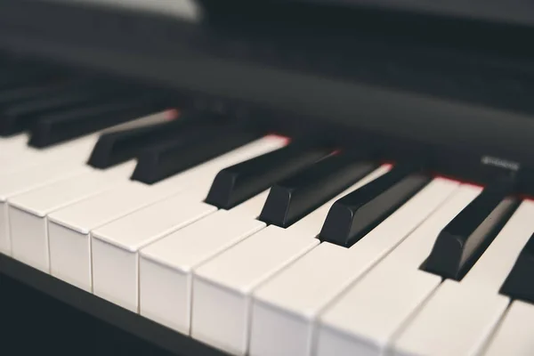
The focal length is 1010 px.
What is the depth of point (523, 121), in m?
0.431
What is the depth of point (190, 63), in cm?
52.8
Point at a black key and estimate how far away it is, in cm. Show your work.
Position in the image: (89, 119)
Endpoints: (30, 135), (165, 105)
Apparent size = sqrt((165 - 30)^2 + (135 - 105)^2) = 138 px
Actual size: about 7.0 cm
Depth = focal length * actual size / apparent size = 1010 * 7.0 / 138 = 51.2 cm
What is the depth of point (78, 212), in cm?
40.9
